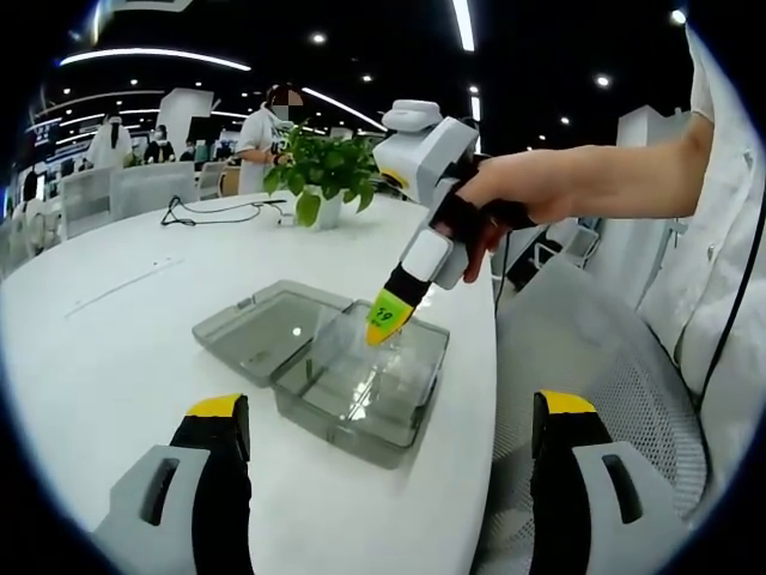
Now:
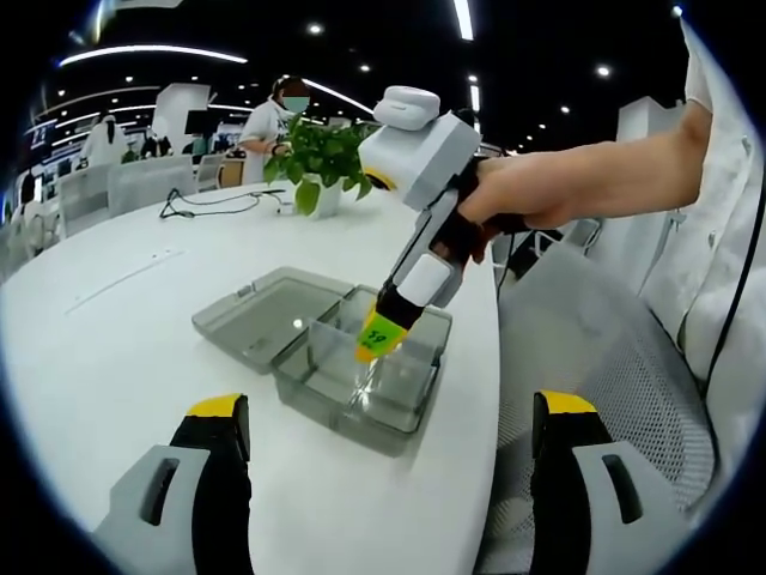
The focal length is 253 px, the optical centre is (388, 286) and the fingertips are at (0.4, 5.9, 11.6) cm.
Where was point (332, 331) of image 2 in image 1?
[331, 343]
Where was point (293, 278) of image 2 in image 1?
[293, 291]
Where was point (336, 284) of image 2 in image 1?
[335, 298]
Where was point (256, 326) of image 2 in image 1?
[256, 339]
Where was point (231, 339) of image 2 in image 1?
[231, 351]
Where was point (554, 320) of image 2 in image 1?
[552, 332]
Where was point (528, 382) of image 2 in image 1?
[525, 395]
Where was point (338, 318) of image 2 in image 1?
[336, 333]
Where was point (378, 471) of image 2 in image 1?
[375, 484]
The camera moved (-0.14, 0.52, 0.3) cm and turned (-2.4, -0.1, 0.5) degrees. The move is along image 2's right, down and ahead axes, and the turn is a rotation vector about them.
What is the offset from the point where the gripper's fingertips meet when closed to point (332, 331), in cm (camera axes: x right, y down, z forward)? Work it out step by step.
Match in image 1: (331, 343)
Lens distortion: small
Without the rotation = (331, 343) rotated by (2.4, 0.1, -0.5) degrees = (332, 332)
Parallax in y = 332 - 331 = 1 px, too small to triangulate
Depth ~ 20.0 cm
Right of the camera ~ -4.6 cm
Down from the camera ~ 3.6 cm
Offset = (right, down, depth) - fingertips = (-4.6, 3.6, 20.0) - (0.4, 5.9, 11.6) = (-5.0, -2.3, 8.4) cm
Would the fingertips close on that exact spot? no
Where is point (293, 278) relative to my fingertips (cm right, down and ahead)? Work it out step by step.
Match in image 1: (293, 291)
Lens distortion: small
Without the rotation = (293, 291) rotated by (2.4, 0.1, -0.5) degrees = (294, 281)
Parallax in y = 281 - 278 = 3 px, too small to triangulate
Depth ~ 32.4 cm
Right of the camera ~ -12.7 cm
Down from the camera ~ -1.1 cm
Offset = (right, down, depth) - fingertips = (-12.7, -1.1, 32.4) - (0.4, 5.9, 11.6) = (-13.1, -7.0, 20.8) cm
Would the fingertips close on that exact spot? no
